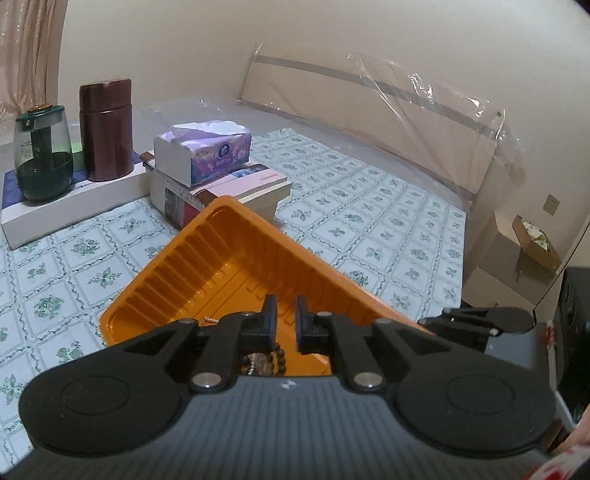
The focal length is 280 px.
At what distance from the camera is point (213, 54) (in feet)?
4.377

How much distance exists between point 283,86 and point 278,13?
560mm

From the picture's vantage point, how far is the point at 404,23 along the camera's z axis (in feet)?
3.358

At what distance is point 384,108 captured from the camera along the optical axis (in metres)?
1.233

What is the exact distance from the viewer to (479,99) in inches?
37.58

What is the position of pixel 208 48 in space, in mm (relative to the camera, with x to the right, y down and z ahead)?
(-458, -1073, 1282)

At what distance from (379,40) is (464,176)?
83.3 centimetres

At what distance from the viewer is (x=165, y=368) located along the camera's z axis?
0.061 metres

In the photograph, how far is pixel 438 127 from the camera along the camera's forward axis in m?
1.111

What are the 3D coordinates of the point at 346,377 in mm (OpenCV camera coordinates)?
(14, 35, 60)

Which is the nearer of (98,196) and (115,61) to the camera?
(98,196)

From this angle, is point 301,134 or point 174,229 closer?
point 174,229

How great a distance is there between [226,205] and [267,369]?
0.172 metres

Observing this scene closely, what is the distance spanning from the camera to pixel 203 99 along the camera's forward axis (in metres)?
1.408

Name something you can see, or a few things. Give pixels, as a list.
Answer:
- beads [269, 360]

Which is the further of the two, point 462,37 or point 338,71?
point 338,71

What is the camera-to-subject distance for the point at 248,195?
40.6cm

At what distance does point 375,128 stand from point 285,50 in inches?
30.60
